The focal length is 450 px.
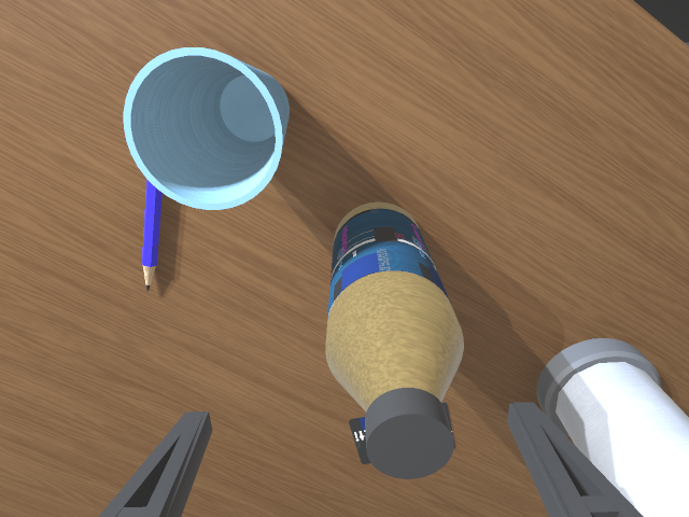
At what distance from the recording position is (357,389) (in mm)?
179

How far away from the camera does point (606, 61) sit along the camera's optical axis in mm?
275

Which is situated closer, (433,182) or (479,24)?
(479,24)

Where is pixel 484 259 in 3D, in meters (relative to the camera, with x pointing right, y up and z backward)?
(0.103, 0.000, -0.328)

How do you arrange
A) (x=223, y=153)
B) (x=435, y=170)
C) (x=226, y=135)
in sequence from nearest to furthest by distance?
(x=223, y=153) → (x=226, y=135) → (x=435, y=170)

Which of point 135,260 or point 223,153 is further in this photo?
point 135,260

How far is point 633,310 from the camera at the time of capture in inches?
13.58

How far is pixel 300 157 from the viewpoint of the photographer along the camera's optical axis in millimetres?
300

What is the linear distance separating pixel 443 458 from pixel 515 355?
23.1 centimetres

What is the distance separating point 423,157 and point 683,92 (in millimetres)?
164

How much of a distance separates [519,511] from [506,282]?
0.826 ft

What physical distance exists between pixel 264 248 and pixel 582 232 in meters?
0.23

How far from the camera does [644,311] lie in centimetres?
34.5

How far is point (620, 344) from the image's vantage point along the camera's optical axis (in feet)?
1.15

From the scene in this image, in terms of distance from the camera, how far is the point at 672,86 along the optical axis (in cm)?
28.0

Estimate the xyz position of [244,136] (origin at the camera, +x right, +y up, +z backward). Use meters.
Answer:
(-0.064, 0.079, -0.290)

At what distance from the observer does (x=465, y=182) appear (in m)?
0.31
